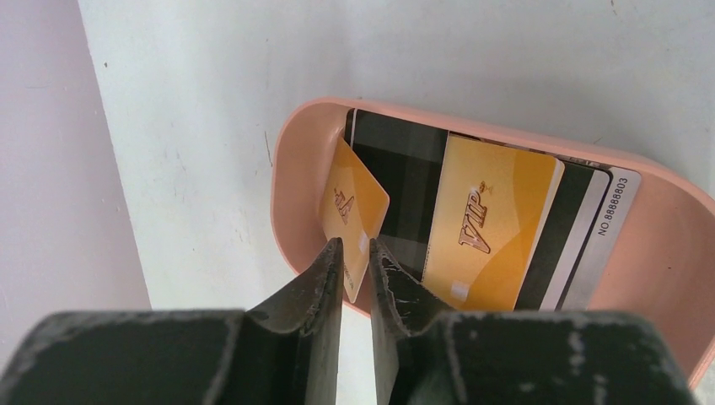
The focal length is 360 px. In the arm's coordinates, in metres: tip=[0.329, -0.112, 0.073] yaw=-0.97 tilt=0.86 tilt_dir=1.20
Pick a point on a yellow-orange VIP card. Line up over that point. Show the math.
Yellow-orange VIP card: pixel (348, 177)
Going straight down, the gripper lands at: (399, 225)
Gap right in the picture ≈ -0.027 m
Gap up in the picture ≈ 0.023 m
Picture right, in the arm's axes = (cos(yaw), sin(yaw)) = (cos(-0.97), sin(-0.97)) = (0.565, -0.825)
Picture up, in the arm's axes = (-sin(yaw), cos(yaw)) = (0.825, 0.565)
Move = gap right × picture right + gap up × picture up = -0.027 × (0.565, -0.825) + 0.023 × (0.825, 0.565) = (0.004, 0.035) m
New position = tip + move = (0.329, -0.112) + (0.004, 0.035) = (0.333, -0.077) m
Distance to move = √(0.004² + 0.035²) = 0.035 m
Lined up before moving (within 0.02 m)? 0.035 ≥ 0.02, so no
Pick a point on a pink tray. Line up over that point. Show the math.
Pink tray: pixel (656, 284)
Going straight down, the gripper lands at: (399, 225)
Gap right in the picture ≈ 0.104 m
Gap up in the picture ≈ -0.009 m
Picture right, in the arm's axes = (cos(yaw), sin(yaw)) = (cos(-0.97), sin(-0.97)) = (0.565, -0.825)
Picture up, in the arm's axes = (-sin(yaw), cos(yaw)) = (0.825, 0.565)
Move = gap right × picture right + gap up × picture up = 0.104 × (0.565, -0.825) + (-0.009) × (0.825, 0.565) = (0.051, -0.091) m
New position = tip + move = (0.329, -0.112) + (0.051, -0.091) = (0.380, -0.203) m
Distance to move = √(0.051² + (-0.091)²) = 0.104 m
Lined up before moving (within 0.02 m)? 0.104 ≥ 0.02, so no
